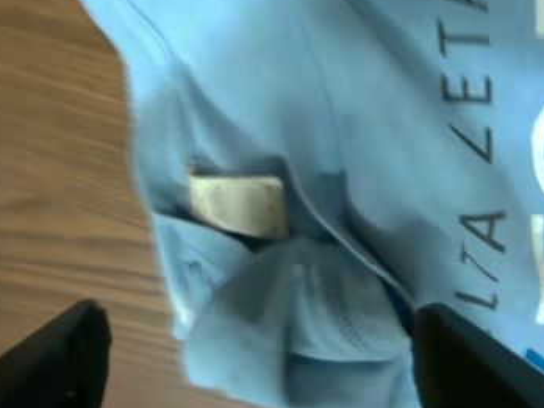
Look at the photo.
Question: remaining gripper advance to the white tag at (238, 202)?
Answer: Around 3.7 in

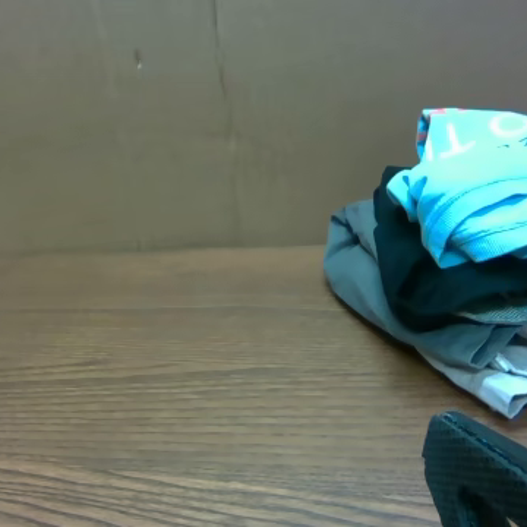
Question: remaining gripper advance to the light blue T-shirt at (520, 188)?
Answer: Around 9.6 in

